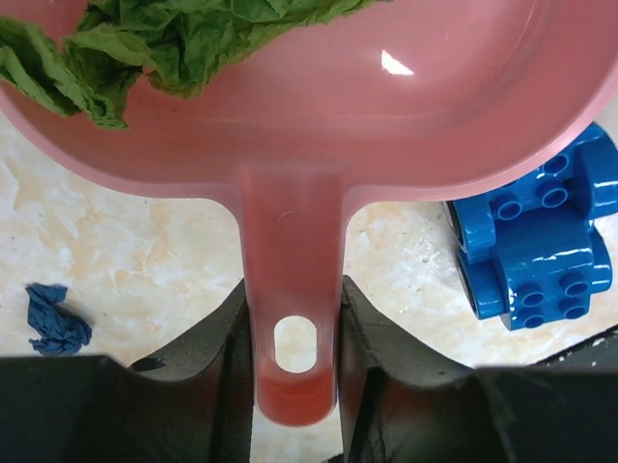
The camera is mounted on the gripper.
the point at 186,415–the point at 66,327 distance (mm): 211
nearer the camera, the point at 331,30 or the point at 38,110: point at 38,110
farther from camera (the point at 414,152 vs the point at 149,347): point at 149,347
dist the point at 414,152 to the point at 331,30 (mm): 41
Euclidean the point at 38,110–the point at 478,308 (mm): 178
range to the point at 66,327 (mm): 221
